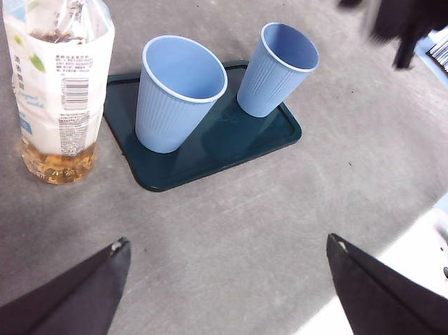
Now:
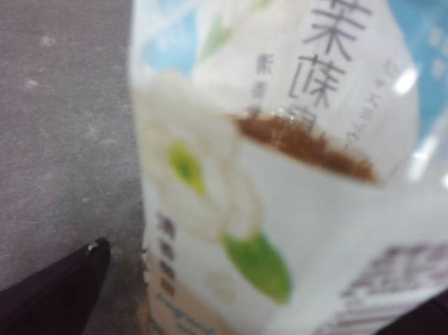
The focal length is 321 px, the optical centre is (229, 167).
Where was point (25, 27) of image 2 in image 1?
out of view
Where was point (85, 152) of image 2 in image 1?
out of view
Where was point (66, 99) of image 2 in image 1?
out of view
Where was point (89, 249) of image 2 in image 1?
on the gripper
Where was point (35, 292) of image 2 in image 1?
on the gripper
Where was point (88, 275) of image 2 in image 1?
on the gripper
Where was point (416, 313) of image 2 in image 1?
on the gripper
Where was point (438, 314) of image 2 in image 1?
on the gripper
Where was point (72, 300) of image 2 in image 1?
on the gripper
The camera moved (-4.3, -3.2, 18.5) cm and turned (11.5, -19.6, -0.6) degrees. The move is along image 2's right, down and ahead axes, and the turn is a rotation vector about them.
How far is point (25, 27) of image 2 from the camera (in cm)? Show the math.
In image 1: out of view, so can't triangulate
Estimated depth ≈ 35.0 cm
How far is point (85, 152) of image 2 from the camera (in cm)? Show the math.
In image 1: out of view, so can't triangulate
Estimated depth ≈ 24.9 cm
